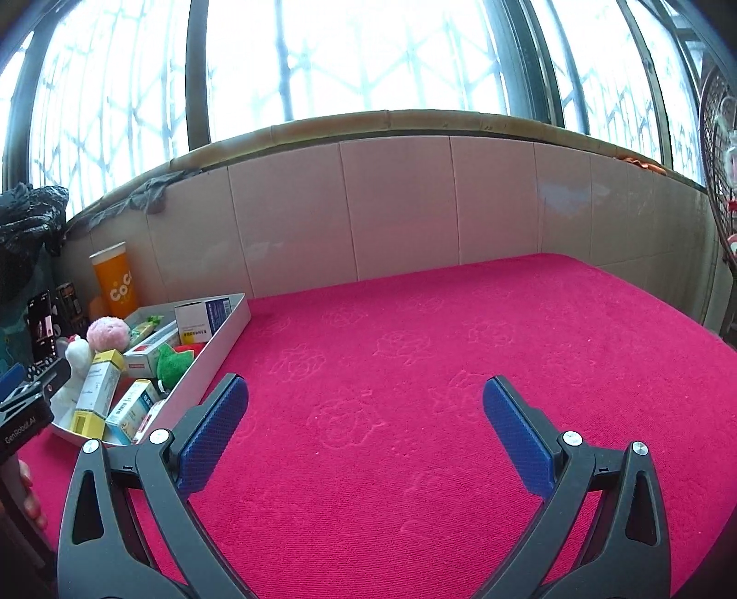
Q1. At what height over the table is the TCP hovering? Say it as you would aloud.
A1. nine centimetres

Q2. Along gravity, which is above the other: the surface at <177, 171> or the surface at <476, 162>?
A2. the surface at <177, 171>

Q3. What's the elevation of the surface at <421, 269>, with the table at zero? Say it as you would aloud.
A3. zero centimetres

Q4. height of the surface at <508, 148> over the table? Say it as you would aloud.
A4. twenty-two centimetres

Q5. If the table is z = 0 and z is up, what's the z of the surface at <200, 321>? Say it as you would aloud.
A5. six centimetres

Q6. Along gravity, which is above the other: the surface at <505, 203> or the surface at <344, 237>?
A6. the surface at <505, 203>

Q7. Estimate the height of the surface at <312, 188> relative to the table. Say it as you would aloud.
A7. seventeen centimetres

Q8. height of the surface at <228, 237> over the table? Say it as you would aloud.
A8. twelve centimetres

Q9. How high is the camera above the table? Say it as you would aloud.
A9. seventeen centimetres

